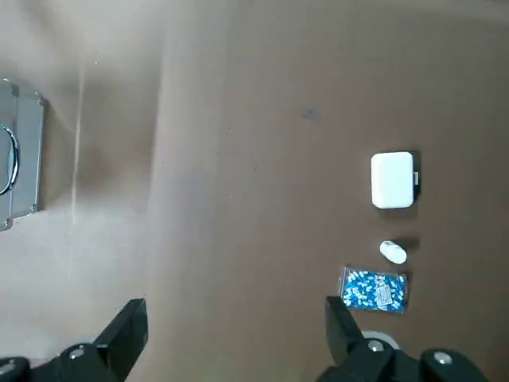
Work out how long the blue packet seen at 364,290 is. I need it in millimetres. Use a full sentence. Measured along its longest side, the blue packet seen at 364,290 is about 143mm.
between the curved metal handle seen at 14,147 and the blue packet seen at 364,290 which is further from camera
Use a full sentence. As for the curved metal handle seen at 14,147 and the blue packet seen at 364,290, the farther away is the blue packet.
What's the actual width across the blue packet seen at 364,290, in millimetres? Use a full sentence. The real-world width of the blue packet seen at 364,290 is close to 80mm.
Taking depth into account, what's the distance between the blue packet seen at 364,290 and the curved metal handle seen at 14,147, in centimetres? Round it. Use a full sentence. In the real scene, the blue packet seen at 364,290 and the curved metal handle seen at 14,147 are separated by 68cm, point to point.
